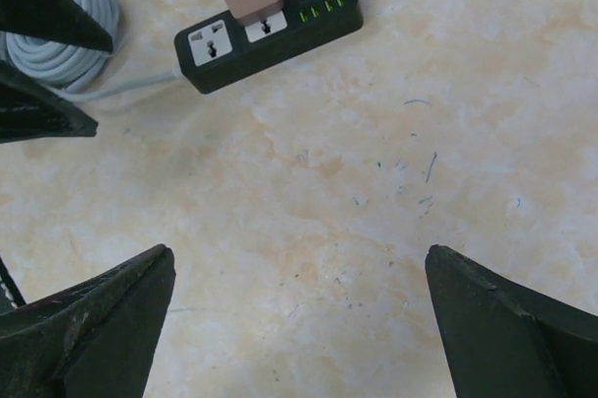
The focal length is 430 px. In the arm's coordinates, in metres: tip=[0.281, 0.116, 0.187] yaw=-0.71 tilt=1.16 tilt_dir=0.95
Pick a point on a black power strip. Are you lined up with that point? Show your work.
Black power strip: at (235, 50)
Going straight down, the gripper lands at: (353, 288)
Offset right in the picture ≈ -0.088 m
Offset up in the picture ≈ 0.190 m
Picture right, in the arm's axes = (cos(yaw), sin(yaw)) = (cos(-0.71), sin(-0.71)) = (0.758, -0.652)
Picture up, in the arm's axes = (-sin(yaw), cos(yaw)) = (0.652, 0.758)
Move = offset right * picture right + offset up * picture up = -0.088 * (0.758, -0.652) + 0.190 * (0.652, 0.758) = (0.057, 0.201) m
New position = tip + move = (0.281, 0.116) + (0.057, 0.201) = (0.338, 0.317) m
Distance to move = sqrt(0.057^2 + 0.201^2) = 0.209 m
Lined up (within 0.02 m)? 0.209 >= 0.02, so no
